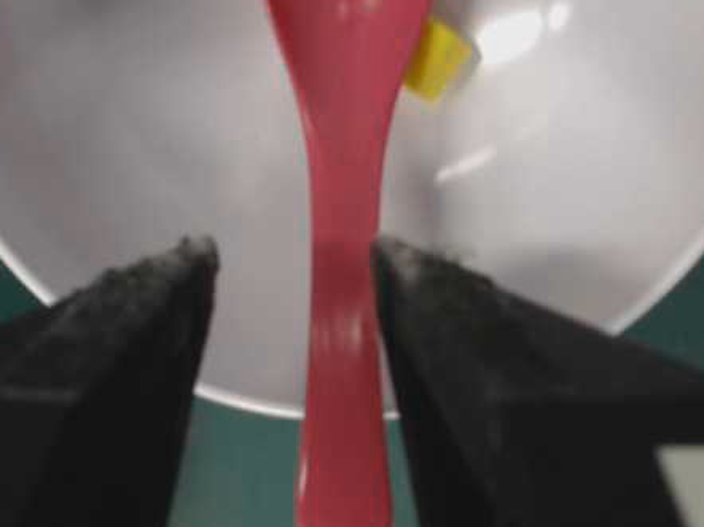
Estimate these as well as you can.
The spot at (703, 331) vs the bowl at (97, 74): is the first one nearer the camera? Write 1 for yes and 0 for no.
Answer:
0
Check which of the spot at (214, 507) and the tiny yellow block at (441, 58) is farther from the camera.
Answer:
the spot at (214, 507)
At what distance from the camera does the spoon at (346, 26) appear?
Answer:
21.2 centimeters
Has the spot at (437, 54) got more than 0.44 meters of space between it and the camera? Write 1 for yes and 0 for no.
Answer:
0
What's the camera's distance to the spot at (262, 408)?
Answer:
18.6 centimeters
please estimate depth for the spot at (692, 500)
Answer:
7.6 centimeters
